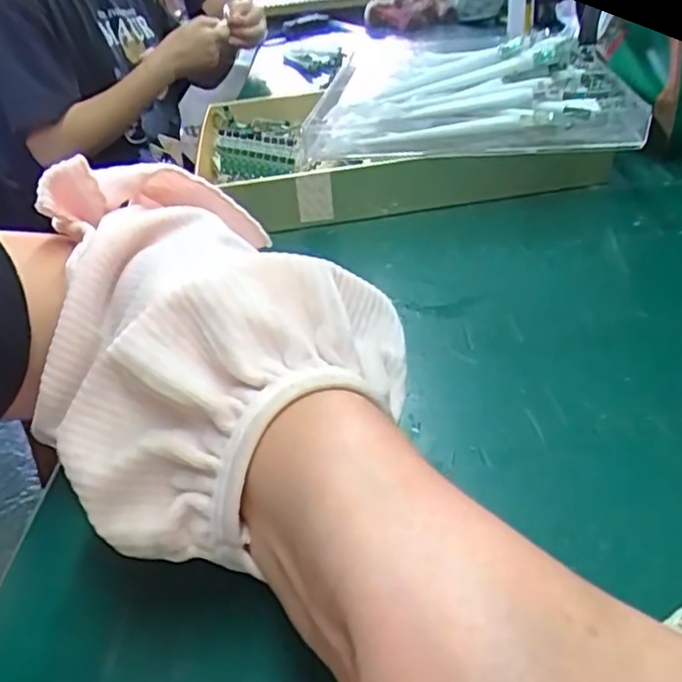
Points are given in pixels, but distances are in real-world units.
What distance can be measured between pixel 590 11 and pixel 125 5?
83.0cm

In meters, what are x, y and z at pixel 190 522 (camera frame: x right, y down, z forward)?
(-0.044, 0.053, 0.178)

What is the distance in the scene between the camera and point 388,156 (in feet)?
1.50

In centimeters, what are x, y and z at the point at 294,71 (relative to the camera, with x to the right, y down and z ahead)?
(-7.8, -45.1, 102.8)

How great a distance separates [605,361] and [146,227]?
0.23 m

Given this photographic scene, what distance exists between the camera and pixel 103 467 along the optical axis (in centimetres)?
19.0

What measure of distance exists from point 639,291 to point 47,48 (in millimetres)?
882

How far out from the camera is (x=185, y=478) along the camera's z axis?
18.1 cm

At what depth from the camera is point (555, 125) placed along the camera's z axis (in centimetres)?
43.9

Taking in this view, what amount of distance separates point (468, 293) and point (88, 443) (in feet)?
0.78

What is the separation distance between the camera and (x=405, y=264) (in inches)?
16.19

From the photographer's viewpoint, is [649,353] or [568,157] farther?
[568,157]

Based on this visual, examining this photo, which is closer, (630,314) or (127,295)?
(127,295)

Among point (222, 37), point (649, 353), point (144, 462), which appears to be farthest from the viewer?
point (222, 37)

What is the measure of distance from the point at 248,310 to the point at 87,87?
2.988 feet

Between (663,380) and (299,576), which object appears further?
(663,380)

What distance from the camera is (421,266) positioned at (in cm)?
40.6

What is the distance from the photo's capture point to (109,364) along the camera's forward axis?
0.20 meters

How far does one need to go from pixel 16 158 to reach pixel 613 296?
0.90 metres

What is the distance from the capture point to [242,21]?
100.2cm

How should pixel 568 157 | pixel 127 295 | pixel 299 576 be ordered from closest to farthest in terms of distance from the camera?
1. pixel 299 576
2. pixel 127 295
3. pixel 568 157

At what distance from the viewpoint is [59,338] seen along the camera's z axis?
233 millimetres

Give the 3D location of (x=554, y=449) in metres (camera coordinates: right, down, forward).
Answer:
(0.096, 0.049, 0.278)
